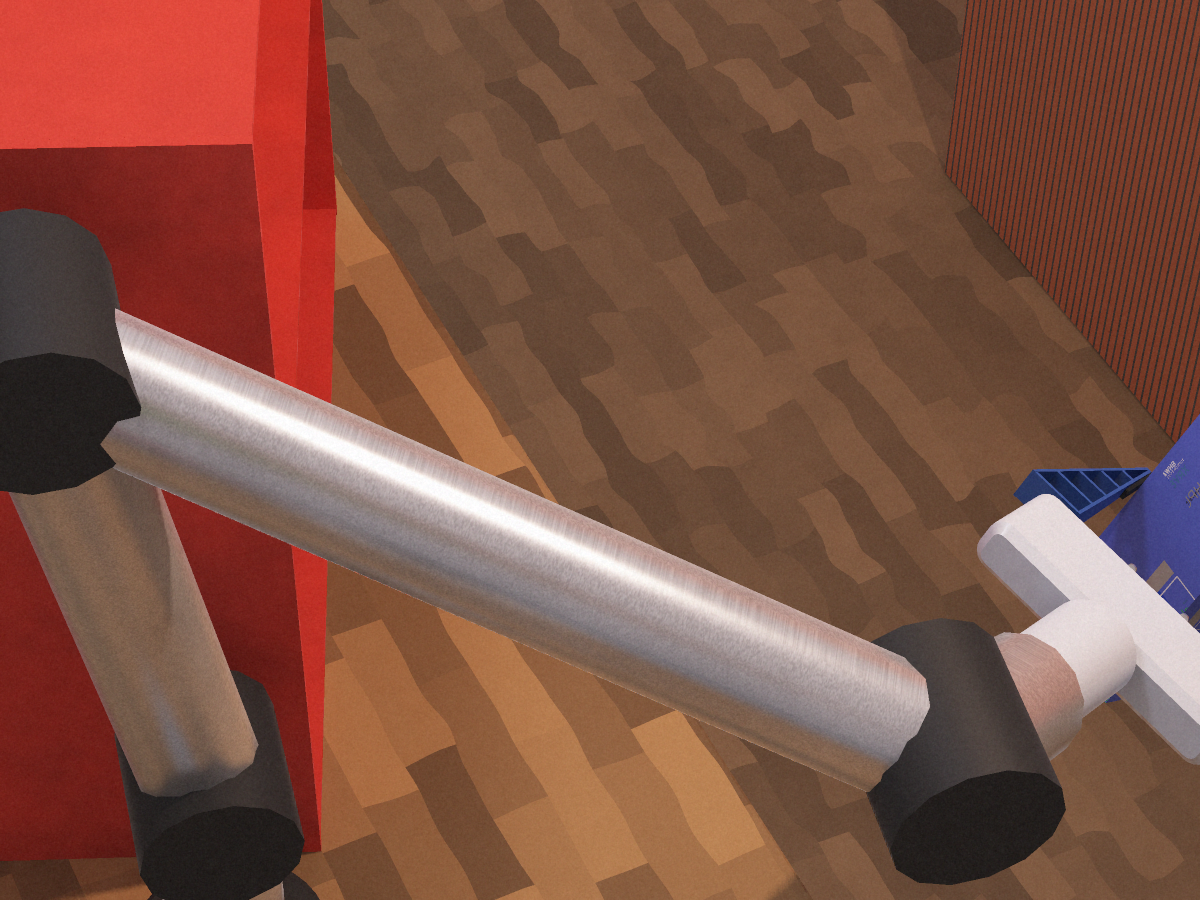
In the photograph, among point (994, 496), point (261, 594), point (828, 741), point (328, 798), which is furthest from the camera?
point (994, 496)

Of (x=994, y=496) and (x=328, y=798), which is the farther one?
(x=994, y=496)

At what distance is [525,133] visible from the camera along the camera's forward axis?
10.843 feet

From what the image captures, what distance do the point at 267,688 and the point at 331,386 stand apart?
37.2 cm

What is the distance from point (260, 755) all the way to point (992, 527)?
1.184 ft

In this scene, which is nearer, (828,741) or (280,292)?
(828,741)

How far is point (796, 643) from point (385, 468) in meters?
0.188

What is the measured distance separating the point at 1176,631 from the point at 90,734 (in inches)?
21.43

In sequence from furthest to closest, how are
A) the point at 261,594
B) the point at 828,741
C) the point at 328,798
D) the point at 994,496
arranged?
the point at 994,496
the point at 328,798
the point at 261,594
the point at 828,741

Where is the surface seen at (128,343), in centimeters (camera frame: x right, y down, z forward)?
(-18.6, -4.2, 115.9)

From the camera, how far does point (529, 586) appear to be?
3.909 feet

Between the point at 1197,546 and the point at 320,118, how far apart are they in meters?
0.673

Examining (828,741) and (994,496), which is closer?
(828,741)

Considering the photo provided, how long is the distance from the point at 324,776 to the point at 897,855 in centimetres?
46.5

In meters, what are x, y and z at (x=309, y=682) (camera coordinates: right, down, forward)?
(-0.163, 0.130, 1.646)

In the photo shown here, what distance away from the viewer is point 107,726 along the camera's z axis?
1487 mm

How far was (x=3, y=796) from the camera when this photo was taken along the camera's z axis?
1.526 meters

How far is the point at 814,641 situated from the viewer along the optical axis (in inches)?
48.27

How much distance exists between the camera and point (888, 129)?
3.317 meters

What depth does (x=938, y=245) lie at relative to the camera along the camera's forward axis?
10.454 ft

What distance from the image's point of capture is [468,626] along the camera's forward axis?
1.682 m

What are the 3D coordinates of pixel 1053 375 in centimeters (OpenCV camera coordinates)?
(47.1, -7.7, 305.3)

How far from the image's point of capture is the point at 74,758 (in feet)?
4.938
